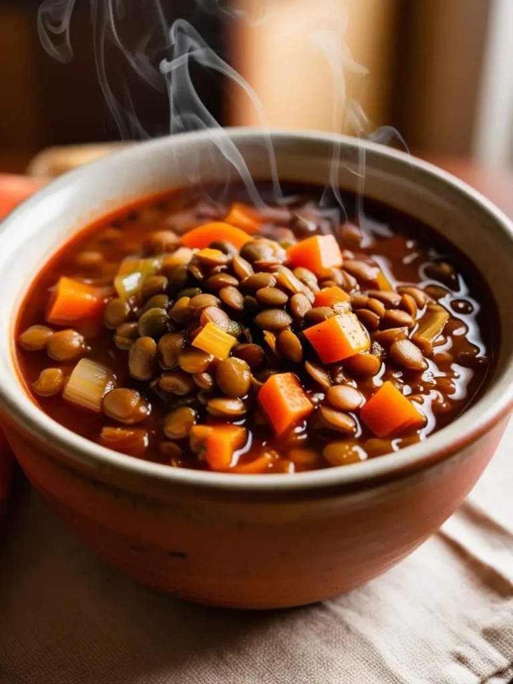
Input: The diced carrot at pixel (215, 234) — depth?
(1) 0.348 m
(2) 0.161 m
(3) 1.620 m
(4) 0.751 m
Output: 1
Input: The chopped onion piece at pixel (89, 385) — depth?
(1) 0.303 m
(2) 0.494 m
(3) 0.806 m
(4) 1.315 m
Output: 1
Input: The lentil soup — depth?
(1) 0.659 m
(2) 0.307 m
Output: 2
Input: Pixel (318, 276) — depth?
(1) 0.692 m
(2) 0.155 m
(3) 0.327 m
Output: 3
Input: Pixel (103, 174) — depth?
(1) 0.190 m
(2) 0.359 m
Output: 2
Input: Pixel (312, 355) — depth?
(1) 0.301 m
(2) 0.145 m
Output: 1
